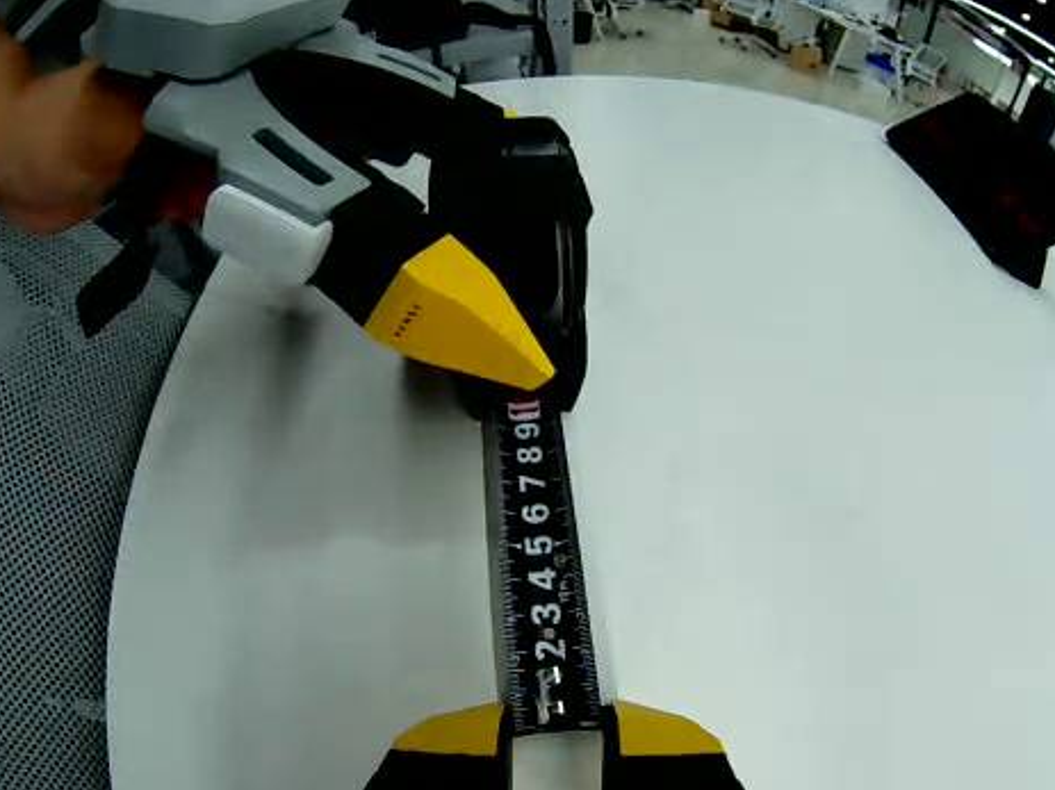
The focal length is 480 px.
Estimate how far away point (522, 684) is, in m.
0.108
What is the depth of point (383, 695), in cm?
12.8
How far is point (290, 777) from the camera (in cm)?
11.3
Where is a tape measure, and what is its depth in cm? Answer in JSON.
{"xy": [550, 677], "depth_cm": 10.9}
